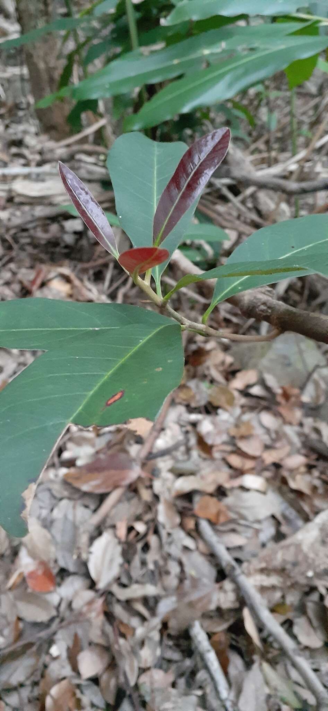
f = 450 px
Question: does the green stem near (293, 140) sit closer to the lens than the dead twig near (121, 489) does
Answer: No.

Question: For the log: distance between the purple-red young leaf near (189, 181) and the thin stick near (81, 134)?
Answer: 60.2 cm.

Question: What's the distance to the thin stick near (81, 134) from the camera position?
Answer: 76.4 cm.

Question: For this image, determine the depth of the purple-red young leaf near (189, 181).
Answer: 25.2 cm.

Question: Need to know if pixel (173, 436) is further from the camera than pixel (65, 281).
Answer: No.

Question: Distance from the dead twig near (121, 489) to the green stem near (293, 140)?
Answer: 57.9 cm.

